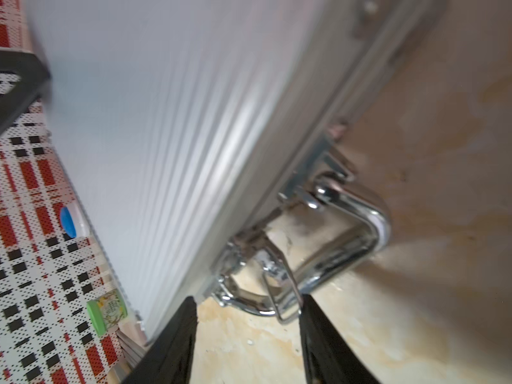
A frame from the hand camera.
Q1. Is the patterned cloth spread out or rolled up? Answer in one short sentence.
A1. The patterned cloth is spread out.

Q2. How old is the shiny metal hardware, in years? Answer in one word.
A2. Unknown

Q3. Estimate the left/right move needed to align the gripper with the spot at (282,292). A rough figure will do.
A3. 23 mm to the right

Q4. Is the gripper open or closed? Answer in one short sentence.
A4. The gripper is open, with a gap between its two dark fingers.

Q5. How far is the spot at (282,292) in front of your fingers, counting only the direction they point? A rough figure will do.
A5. 23 mm

